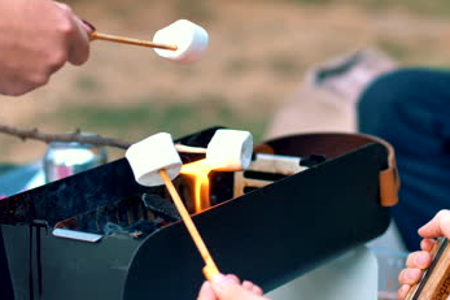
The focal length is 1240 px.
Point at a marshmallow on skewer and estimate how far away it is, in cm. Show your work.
Position in the image: (162, 172)
Opposite edges: (144, 139), (214, 275)
Size in the image = sqrt((214 - 144)^2 + (275 - 139)^2) = 153 px
Physical size ≈ 11.1 cm
Depth = focal length * physical size / size in the image = 1240 * 11.1 / 153 = 90.0 cm
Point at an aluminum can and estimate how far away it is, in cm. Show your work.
Position in the image: (70, 159)
Opposite edges: (43, 165), (105, 151)
Size in the image = sqrt((105 - 43)^2 + (165 - 151)^2) = 64 px
Physical size ≈ 6.1 cm
Depth = focal length * physical size / size in the image = 1240 * 6.1 / 64 = 118.2 cm
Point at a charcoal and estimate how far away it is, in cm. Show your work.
Position in the image: (161, 207)
Opposite edges: (143, 195), (179, 218)
Size in the image = sqrt((179 - 143)^2 + (218 - 195)^2) = 43 px
Physical size ≈ 3.5 cm
Depth = focal length * physical size / size in the image = 1240 * 3.5 / 43 = 100.9 cm
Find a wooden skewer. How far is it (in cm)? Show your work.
Position in the image: (191, 227)
Opposite edges: (161, 169), (214, 274)
Size in the image = sqrt((214 - 161)^2 + (274 - 169)^2) = 118 px
Physical size ≈ 8.1 cm
Depth = focal length * physical size / size in the image = 1240 * 8.1 / 118 = 85.1 cm
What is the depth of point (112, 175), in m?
1.00
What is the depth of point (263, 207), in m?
0.96
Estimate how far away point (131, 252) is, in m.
0.88
